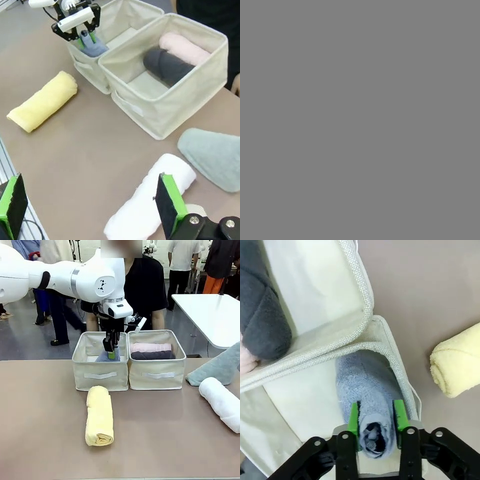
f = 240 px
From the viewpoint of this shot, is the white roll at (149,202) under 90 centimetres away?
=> yes
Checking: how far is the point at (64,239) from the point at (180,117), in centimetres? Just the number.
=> 39.7
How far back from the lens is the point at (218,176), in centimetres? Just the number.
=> 45.6
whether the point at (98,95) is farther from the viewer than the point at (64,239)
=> yes
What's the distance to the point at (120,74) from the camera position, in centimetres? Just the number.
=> 68.2
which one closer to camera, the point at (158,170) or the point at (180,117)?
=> point at (158,170)
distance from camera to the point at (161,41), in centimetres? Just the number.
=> 69.4
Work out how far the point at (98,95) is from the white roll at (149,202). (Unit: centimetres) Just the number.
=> 38.7
